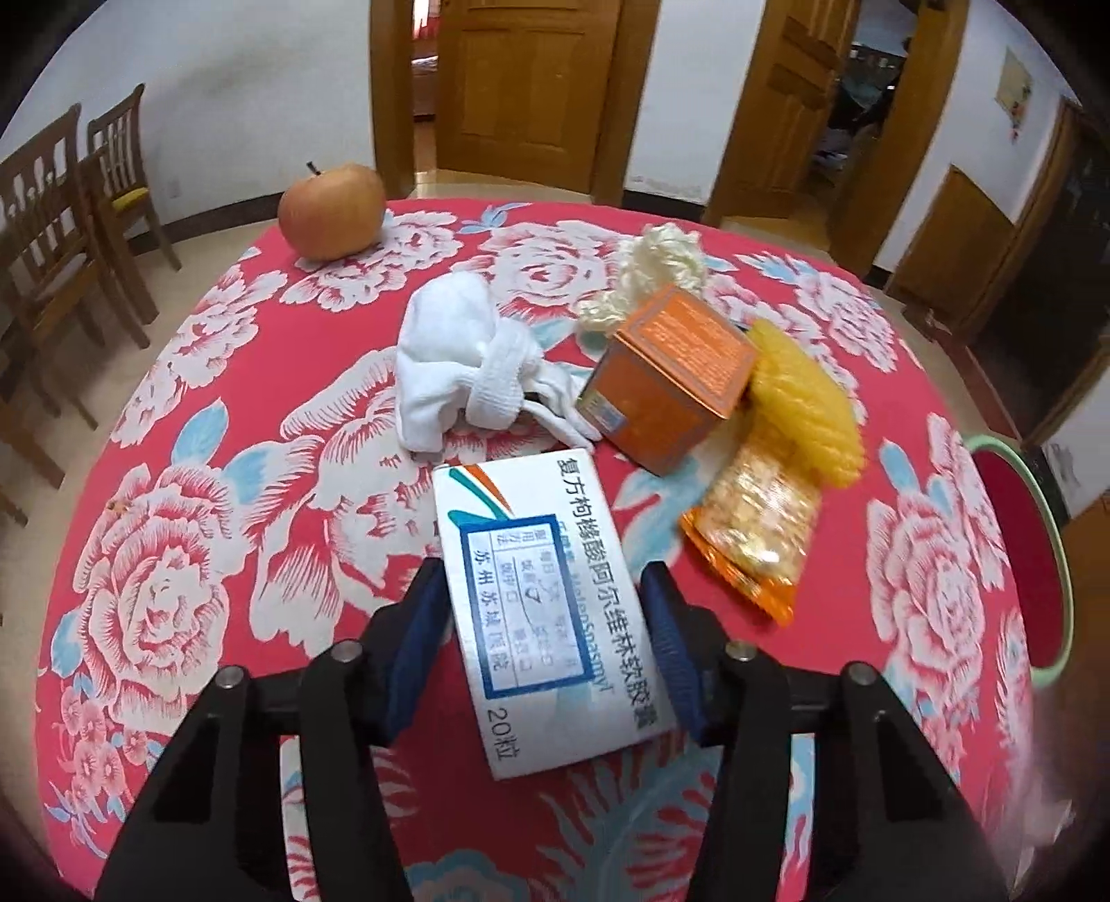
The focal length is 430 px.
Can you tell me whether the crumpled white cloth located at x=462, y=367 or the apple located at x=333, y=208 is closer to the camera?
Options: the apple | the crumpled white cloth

the crumpled white cloth

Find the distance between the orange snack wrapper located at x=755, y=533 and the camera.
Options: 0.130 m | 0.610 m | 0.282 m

0.130 m

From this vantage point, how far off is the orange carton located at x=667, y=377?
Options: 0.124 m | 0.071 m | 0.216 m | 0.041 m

0.124 m

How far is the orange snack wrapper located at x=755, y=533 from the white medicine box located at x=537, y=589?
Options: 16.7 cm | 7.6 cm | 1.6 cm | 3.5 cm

7.6 cm

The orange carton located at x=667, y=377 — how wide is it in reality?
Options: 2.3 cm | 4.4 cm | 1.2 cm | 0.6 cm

4.4 cm

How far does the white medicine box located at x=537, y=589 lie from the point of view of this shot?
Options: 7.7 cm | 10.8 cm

10.8 cm

